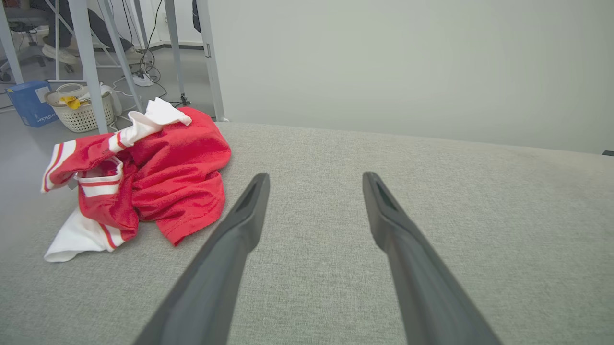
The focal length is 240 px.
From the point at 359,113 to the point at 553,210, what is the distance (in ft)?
1.392

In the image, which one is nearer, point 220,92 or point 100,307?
point 100,307

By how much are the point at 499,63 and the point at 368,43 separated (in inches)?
11.38

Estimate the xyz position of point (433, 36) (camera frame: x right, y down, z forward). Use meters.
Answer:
(0.271, -0.272, 0.487)

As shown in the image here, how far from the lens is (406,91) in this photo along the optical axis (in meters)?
0.560

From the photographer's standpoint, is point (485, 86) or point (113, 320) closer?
point (113, 320)

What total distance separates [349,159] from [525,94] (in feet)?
1.671

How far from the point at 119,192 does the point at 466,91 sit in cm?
66.6

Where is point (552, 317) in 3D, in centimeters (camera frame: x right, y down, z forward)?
(19.5, 12.2, 17.0)

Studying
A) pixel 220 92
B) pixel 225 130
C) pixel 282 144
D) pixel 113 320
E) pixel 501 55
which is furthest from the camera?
pixel 220 92

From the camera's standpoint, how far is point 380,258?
0.679ft

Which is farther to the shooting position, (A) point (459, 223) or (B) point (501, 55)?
(B) point (501, 55)

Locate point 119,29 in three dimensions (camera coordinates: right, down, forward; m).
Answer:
(-1.396, -1.012, 1.685)

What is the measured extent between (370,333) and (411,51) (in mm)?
542

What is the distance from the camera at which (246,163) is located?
311mm

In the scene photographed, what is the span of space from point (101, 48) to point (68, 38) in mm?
287

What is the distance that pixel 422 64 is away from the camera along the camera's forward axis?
0.522 metres

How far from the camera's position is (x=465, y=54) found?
496mm

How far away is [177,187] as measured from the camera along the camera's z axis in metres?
0.228

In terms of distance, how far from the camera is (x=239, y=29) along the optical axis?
0.539 meters

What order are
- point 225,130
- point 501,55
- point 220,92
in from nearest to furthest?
point 225,130 < point 501,55 < point 220,92

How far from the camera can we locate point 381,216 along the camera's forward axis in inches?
3.25

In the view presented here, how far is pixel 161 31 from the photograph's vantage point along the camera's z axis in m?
2.194
